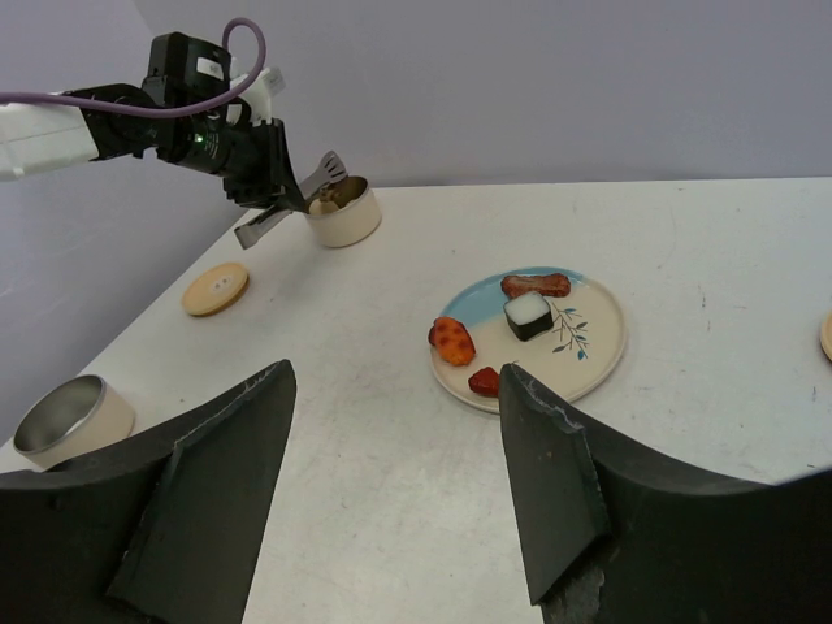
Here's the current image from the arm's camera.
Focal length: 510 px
Sorting the image centre and the plate @ (592, 343) by x ascending, which comes first, the object or the centre?
[A] the object
[B] the centre
[B] the centre
Suppose two grippers wait at opposite side edges of the image. Which one, right or left, has the longer reach to the plate @ (592, 343)?
[A] left
[B] right
[A] left
